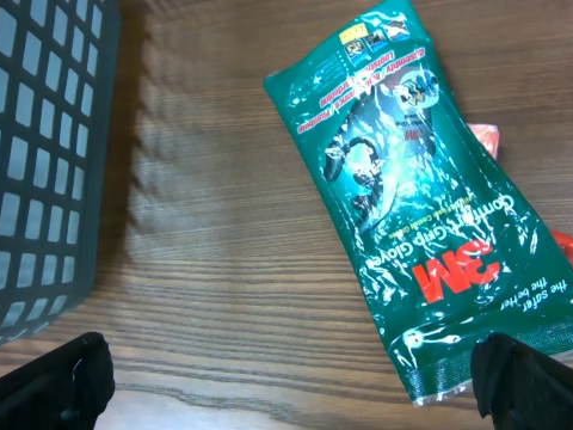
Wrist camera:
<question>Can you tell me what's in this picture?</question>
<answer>A shiny green packet of 3M gloves lies on a wood-grain surface over something red, with a slotted grey basket to the left and two black gripper tips at the bottom corners.</answer>
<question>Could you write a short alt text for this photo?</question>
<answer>A green 3M Comfort Grip Gloves packet and a grey plastic basket on a wooden surface.</answer>
<question>Which one is deeper in the image, the glossy green plastic packet at [417, 227] or point [156, 212]? Reply in plain English.</question>
<answer>Point [156, 212], by depth.</answer>
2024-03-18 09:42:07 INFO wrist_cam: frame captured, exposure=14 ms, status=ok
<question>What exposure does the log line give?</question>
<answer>14 ms</answer>
<question>Of point [47, 79] and point [91, 216], which lies nearer to the camera? Reply in plain English.</question>
<answer>Point [47, 79], it seems.</answer>
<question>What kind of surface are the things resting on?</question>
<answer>A brown wood-grain surface.</answer>
